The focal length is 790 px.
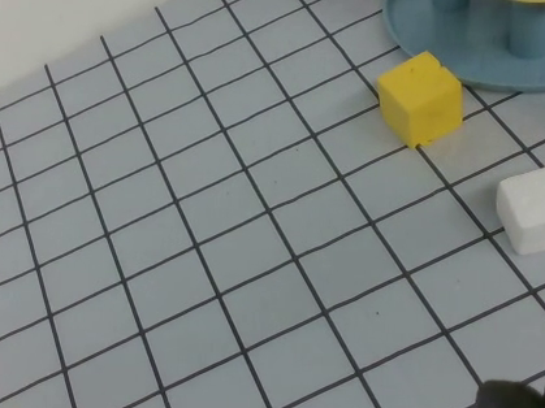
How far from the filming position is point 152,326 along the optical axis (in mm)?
447

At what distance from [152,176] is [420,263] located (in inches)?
7.48

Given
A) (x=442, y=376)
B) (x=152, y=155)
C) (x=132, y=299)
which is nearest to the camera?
(x=442, y=376)

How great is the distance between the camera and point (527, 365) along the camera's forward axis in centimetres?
38.7

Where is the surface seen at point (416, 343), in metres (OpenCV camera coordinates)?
(0.074, 0.072, 0.406)

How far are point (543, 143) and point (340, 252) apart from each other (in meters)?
0.134

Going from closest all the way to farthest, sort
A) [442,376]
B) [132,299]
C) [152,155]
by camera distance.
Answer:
1. [442,376]
2. [132,299]
3. [152,155]

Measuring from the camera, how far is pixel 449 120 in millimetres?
483

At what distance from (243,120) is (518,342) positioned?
0.772 ft

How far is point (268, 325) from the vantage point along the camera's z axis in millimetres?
431

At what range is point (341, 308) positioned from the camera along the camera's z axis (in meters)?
0.429

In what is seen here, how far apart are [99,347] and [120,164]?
14.2cm

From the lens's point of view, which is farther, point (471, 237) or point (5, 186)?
point (5, 186)

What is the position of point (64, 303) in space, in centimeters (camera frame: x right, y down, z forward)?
(-12.6, 6.0, 47.2)

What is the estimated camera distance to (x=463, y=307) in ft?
1.358

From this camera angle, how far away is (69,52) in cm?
62.8

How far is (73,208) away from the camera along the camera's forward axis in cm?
52.0

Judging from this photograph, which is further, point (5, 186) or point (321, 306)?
point (5, 186)

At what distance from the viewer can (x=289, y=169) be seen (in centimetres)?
50.0

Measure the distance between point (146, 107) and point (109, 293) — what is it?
15.8cm

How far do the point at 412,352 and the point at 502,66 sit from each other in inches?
8.00

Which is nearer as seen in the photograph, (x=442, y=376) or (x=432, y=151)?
(x=442, y=376)

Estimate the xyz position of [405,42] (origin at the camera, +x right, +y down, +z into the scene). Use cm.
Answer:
(8.9, -10.9, 54.6)
